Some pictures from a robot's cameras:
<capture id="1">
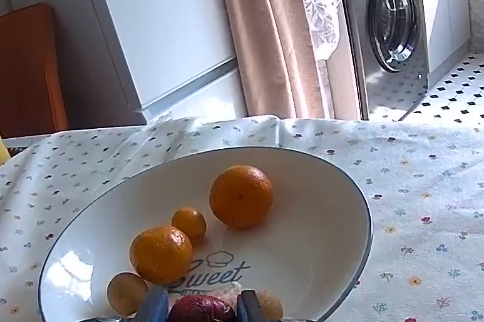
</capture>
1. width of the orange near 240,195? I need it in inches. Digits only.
1.8
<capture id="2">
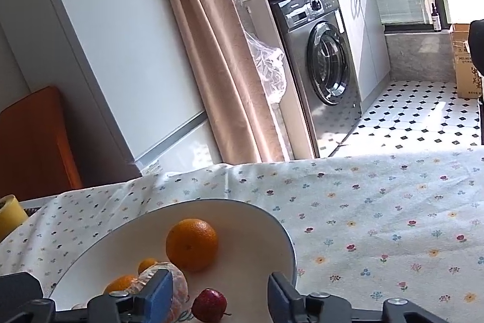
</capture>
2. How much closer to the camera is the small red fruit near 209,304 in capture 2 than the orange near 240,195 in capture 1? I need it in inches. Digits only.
2.9
